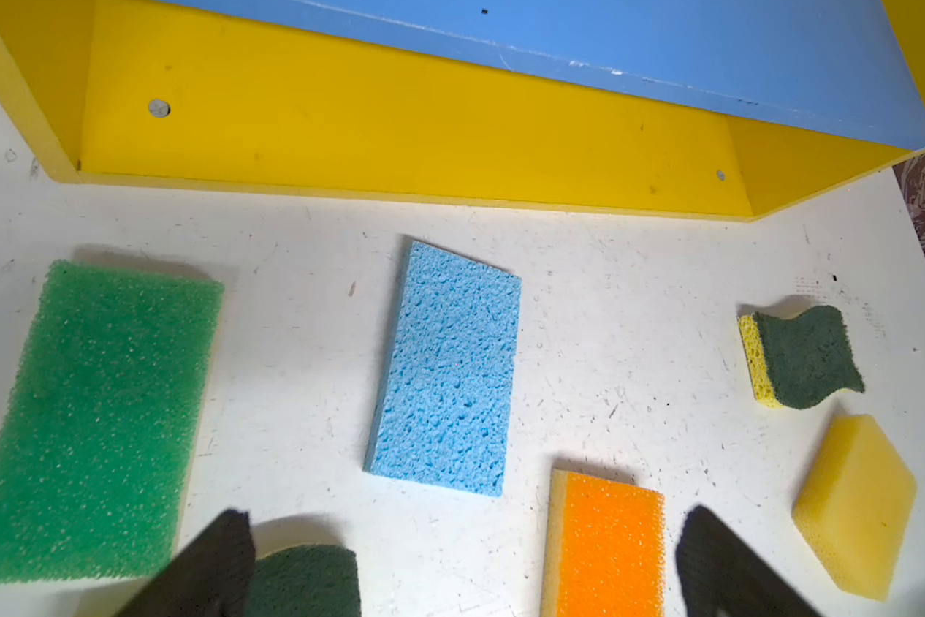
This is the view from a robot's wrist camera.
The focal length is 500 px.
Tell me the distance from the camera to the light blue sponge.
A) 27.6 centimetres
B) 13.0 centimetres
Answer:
A)
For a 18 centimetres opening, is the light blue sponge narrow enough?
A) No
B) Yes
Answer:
B)
